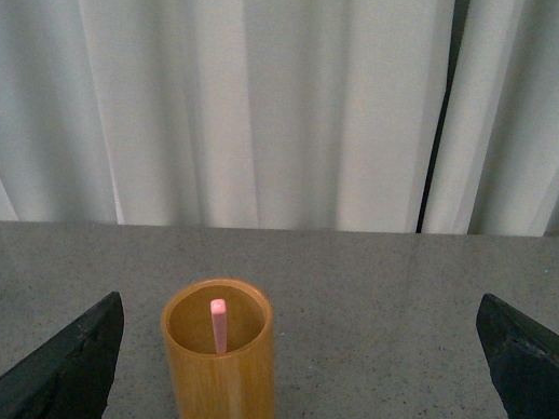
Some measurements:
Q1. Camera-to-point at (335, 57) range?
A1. About 53.6 cm.

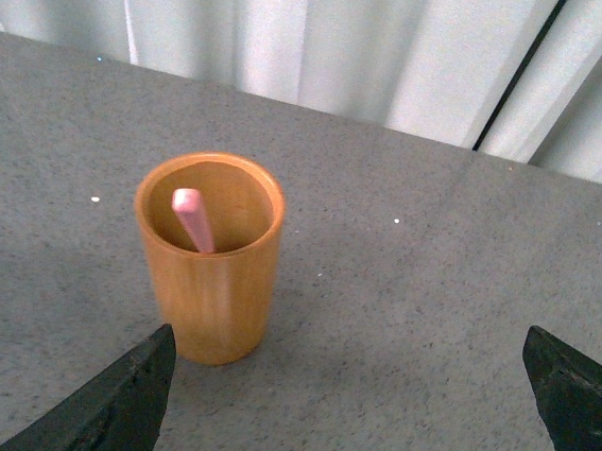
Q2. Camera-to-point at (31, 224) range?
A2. About 35.2 cm.

